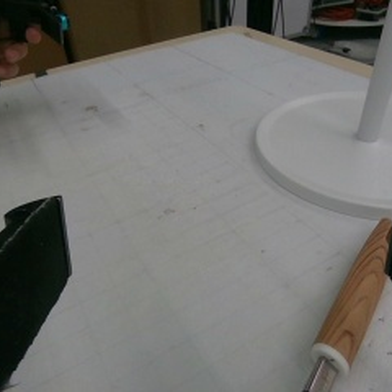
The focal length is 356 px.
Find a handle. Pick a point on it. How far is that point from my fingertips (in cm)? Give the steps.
Where the fingertips would meet: pixel (217, 216), depth ≈ 11.2 cm
Handle: pixel (355, 301), depth ≈ 18.6 cm
Forward = object depth - fingertip depth = 18.6 - 11.2 = 7.4 cm
Right of the fingertips ≈ 7.9 cm
Down from the fingertips ≈ 4.9 cm
Distance = √(forward² + right² + down²) = √(7.4² + 7.9² + 4.9²) = 11.9 cm
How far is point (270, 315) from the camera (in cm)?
20.2
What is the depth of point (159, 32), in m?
1.870
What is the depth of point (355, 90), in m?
0.436
